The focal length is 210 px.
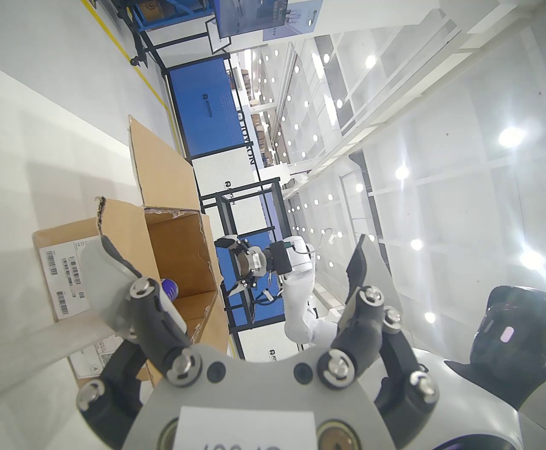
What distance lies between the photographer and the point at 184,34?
2692 millimetres

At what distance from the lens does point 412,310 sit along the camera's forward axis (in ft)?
16.387

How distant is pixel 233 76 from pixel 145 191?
3.929 m

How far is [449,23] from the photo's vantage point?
9.639 feet

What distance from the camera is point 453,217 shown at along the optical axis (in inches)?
143.16

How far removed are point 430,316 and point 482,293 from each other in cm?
149.0

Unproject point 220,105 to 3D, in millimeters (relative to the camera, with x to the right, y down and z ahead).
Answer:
(-671, -2043, 3310)

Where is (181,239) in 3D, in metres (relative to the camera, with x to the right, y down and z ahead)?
(-0.221, 0.029, 0.566)

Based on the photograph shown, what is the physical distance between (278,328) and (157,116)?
3.724 meters

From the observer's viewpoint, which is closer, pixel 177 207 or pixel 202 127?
pixel 177 207

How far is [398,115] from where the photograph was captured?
4.379m

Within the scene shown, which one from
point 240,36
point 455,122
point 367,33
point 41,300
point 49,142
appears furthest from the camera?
point 367,33

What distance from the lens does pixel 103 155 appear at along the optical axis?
0.439m

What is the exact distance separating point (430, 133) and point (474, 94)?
933 mm

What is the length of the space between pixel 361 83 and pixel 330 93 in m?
0.778

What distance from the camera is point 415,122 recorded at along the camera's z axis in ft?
13.324

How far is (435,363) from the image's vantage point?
0.429 m

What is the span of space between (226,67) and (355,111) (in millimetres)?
3613

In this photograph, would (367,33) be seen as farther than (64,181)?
Yes

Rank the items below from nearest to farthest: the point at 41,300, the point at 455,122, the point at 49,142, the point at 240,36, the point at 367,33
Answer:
the point at 41,300, the point at 49,142, the point at 240,36, the point at 455,122, the point at 367,33

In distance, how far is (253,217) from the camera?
3440mm

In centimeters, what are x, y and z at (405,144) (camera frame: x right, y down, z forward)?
(319.0, -186.1, 436.3)

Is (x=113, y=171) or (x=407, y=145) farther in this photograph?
(x=407, y=145)
